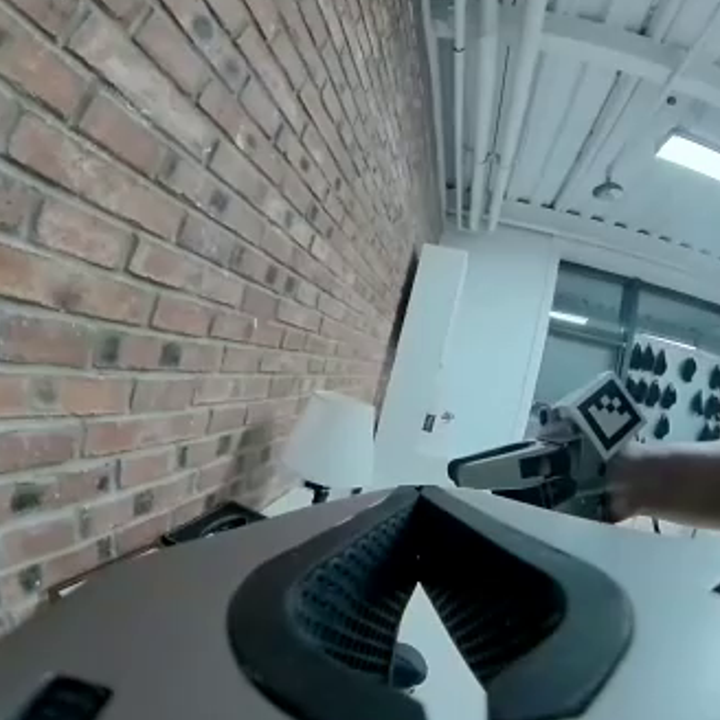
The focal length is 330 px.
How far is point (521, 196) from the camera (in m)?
3.003
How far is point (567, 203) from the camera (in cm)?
285.5
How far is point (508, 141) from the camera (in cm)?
172.6
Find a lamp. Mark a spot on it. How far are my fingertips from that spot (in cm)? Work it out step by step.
Where the fingertips would meet: at (434, 470), depth: about 11.0 cm
Lamp: at (332, 442), depth: about 65.9 cm
Forward = object depth - fingertip depth = 65.9 - 11.0 = 54.9 cm
Right of the fingertips: about -17.4 cm
Down from the fingertips: about 20.6 cm
Straight-line distance = sqrt(forward^2 + right^2 + down^2) = sqrt(54.9^2 + (-17.4)^2 + 20.6^2) = 61.2 cm
